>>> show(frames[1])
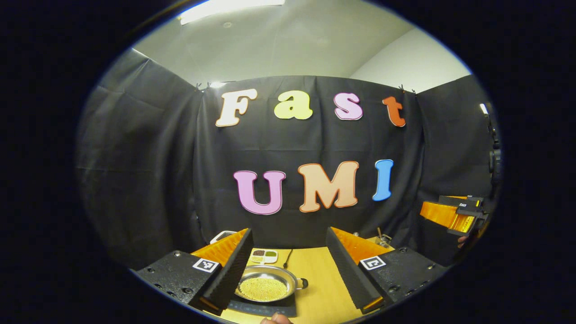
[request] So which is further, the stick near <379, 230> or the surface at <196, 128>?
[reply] the surface at <196, 128>
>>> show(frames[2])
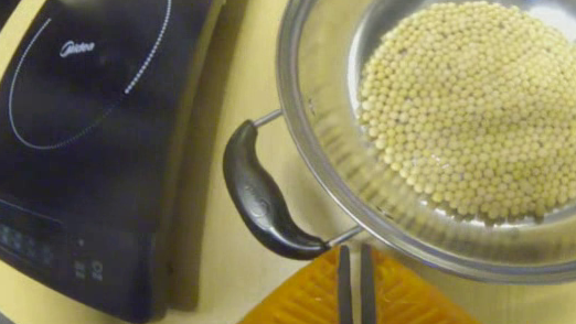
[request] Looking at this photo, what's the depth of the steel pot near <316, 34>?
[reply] approx. 196 mm
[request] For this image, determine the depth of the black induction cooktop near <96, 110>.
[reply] approx. 231 mm
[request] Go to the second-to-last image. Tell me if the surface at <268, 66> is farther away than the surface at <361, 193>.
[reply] yes
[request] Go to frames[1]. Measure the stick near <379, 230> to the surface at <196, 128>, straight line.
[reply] approx. 1388 mm
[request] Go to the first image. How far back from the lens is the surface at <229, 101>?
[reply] approx. 814 mm
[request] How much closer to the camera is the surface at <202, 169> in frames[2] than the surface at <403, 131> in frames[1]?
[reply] 485 mm
